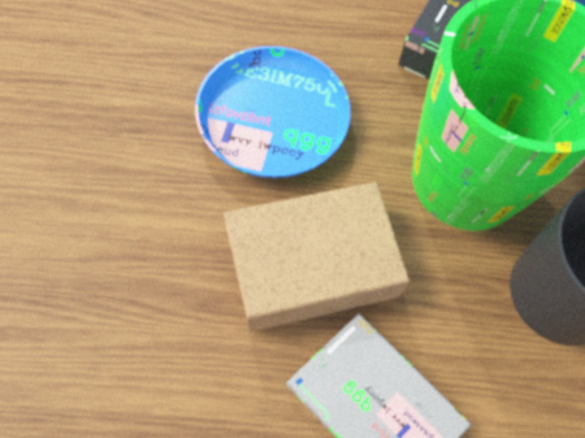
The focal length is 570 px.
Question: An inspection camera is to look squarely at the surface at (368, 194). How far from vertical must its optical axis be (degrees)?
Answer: About 0 deg.

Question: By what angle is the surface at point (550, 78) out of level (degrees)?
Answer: About 85 deg.

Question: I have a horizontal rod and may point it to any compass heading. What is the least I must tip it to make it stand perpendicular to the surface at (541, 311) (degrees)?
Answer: About 3 deg.

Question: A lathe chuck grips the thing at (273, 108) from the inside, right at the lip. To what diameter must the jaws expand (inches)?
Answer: About 3 inches.

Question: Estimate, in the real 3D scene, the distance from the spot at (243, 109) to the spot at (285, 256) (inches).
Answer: About 4 inches.

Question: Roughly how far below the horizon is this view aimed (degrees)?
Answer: About 64 deg.

